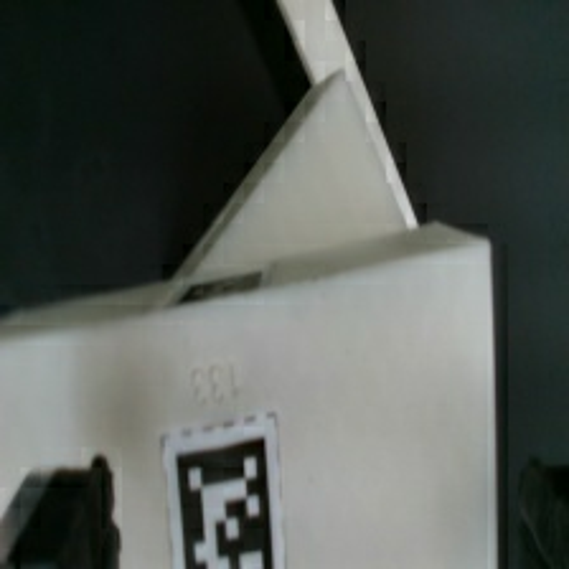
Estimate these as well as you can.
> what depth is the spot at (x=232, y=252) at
~116 mm
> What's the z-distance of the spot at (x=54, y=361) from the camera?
~87 mm
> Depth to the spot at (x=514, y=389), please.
~267 mm
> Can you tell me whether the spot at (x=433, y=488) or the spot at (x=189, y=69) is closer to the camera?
The spot at (x=433, y=488)
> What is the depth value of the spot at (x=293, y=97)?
~242 mm
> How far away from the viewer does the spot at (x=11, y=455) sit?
~91 mm
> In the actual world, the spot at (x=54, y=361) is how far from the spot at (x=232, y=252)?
~47 mm
